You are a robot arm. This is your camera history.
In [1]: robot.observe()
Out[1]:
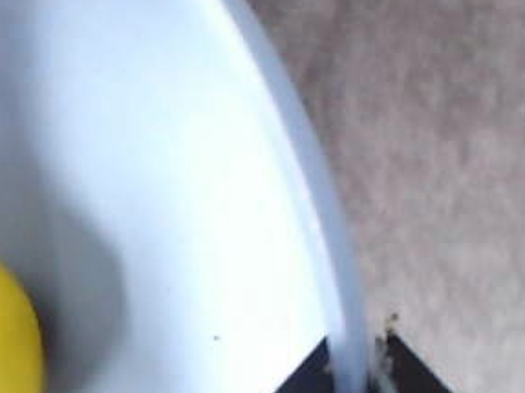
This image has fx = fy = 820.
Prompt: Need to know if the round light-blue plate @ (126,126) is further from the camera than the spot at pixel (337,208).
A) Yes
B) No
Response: A) Yes

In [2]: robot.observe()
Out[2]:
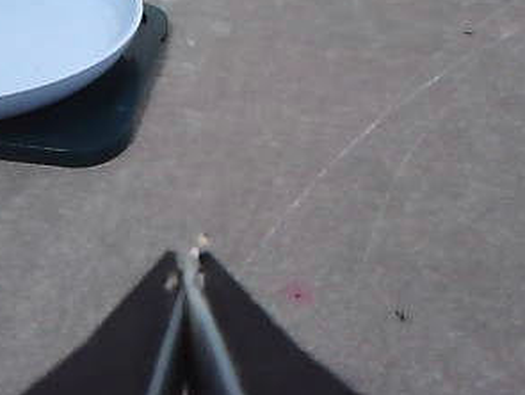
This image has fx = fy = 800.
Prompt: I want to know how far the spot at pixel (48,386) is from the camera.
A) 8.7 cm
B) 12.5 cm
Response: A) 8.7 cm

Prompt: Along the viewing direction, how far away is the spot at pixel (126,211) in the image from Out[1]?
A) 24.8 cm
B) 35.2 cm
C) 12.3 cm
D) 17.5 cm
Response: D) 17.5 cm

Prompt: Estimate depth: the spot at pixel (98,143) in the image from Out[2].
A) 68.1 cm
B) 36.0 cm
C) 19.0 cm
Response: B) 36.0 cm

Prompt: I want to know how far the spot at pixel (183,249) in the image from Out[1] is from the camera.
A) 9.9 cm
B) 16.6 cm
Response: B) 16.6 cm

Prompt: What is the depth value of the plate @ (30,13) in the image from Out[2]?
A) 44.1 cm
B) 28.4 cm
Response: A) 44.1 cm

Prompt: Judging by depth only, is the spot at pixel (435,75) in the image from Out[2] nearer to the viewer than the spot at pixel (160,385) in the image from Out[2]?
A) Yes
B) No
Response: B) No

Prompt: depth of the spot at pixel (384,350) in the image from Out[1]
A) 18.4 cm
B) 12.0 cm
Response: B) 12.0 cm

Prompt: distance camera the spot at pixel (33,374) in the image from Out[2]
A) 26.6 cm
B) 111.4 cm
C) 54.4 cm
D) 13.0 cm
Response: A) 26.6 cm

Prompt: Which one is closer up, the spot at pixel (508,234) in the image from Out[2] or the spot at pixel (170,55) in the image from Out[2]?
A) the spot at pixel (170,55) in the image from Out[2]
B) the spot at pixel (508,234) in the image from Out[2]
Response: B) the spot at pixel (508,234) in the image from Out[2]

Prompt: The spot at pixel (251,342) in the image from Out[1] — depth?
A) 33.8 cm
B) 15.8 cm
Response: B) 15.8 cm

